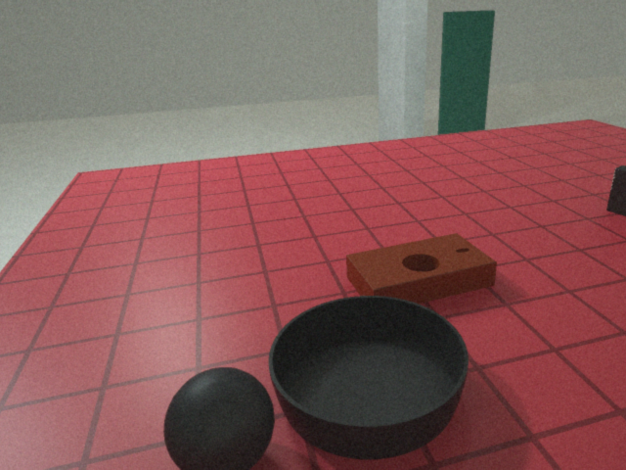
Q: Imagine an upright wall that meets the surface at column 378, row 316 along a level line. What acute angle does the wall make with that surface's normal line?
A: 80 deg
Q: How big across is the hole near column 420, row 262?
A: 23 mm
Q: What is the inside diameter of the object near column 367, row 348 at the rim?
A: 84 mm
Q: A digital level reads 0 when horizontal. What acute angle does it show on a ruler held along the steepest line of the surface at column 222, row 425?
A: 50 deg
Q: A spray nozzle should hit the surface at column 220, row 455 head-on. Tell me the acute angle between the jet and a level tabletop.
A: 13 deg
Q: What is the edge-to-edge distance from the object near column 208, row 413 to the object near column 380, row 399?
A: 5 mm
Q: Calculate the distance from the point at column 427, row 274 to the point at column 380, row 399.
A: 91 mm
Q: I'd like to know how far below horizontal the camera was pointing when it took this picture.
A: 25 deg
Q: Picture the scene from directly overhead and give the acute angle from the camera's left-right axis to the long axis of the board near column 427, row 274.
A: 16 deg
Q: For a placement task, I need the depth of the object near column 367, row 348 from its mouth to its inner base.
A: 18 mm
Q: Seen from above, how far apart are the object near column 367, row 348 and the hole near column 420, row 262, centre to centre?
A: 93 mm
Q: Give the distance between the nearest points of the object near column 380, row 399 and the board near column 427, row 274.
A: 13 mm
